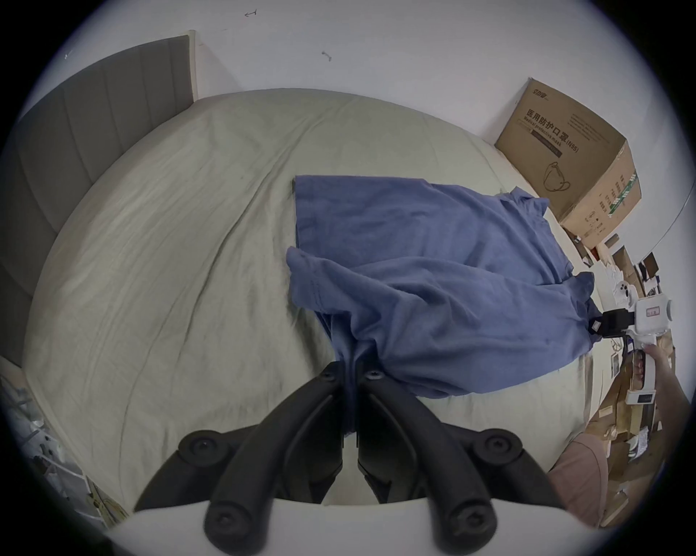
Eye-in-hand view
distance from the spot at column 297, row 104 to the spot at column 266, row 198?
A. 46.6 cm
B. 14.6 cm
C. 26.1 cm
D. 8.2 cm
A
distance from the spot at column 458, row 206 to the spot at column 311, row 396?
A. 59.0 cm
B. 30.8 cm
B
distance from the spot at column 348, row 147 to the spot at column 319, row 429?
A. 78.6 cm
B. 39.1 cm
B
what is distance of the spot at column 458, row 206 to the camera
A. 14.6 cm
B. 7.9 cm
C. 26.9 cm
C
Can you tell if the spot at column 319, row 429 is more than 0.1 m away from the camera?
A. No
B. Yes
A
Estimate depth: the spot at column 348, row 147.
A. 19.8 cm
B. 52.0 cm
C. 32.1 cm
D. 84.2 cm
C
